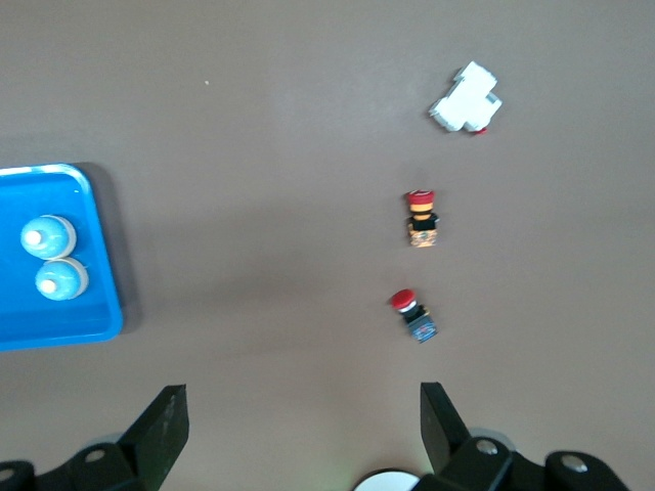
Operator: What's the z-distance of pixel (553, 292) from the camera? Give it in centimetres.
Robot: 60.6 centimeters.
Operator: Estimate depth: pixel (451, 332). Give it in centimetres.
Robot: 62.2 centimeters.
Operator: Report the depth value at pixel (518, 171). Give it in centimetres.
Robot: 56.2 centimeters.
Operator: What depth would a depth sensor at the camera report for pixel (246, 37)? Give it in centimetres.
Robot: 51.9 centimeters.
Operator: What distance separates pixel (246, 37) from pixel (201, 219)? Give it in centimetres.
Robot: 25.5 centimeters.
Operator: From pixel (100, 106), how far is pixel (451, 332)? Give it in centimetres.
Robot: 60.8 centimeters.
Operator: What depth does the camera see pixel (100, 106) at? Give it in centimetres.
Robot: 53.8 centimeters.
